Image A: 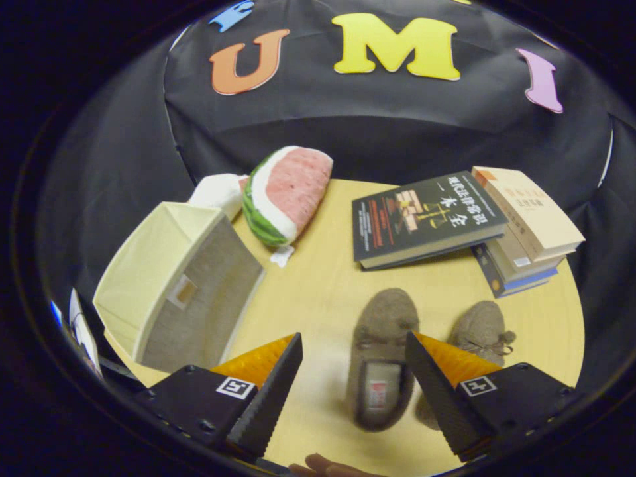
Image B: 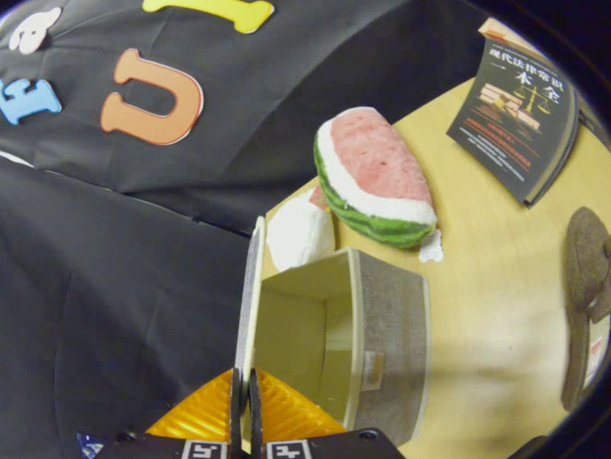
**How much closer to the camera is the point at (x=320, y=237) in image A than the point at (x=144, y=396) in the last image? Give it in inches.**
9.4

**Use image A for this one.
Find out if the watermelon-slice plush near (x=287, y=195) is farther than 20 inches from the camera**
no

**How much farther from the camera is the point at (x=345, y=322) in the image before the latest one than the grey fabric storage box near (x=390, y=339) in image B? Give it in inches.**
3.0

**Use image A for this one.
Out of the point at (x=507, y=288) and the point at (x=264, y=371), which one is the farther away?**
point at (x=507, y=288)

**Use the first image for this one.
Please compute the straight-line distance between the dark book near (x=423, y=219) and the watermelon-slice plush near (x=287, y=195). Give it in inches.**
9.8

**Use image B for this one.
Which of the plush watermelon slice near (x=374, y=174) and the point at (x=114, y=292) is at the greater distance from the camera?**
point at (x=114, y=292)

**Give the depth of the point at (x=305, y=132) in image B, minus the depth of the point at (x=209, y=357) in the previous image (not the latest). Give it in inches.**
15.7

